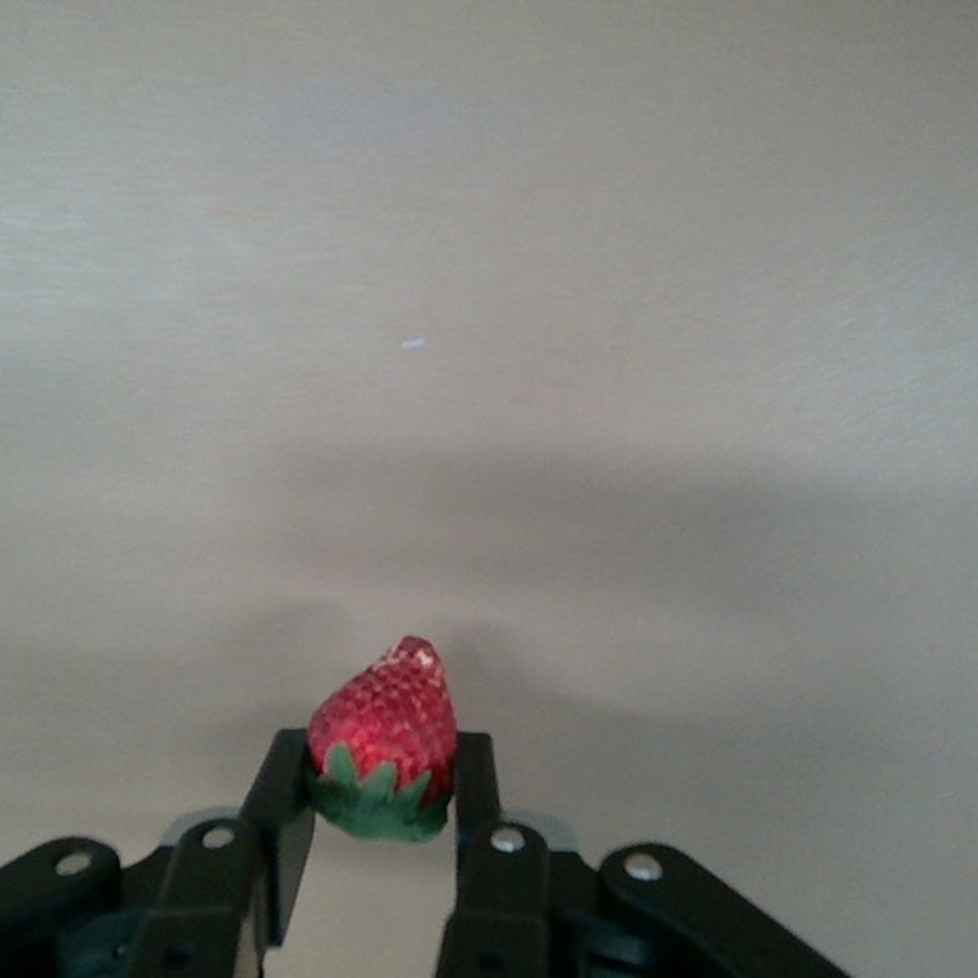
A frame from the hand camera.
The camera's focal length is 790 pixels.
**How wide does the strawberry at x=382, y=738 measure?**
From the image, the width of the strawberry at x=382, y=738 is estimated at 1.1 inches.

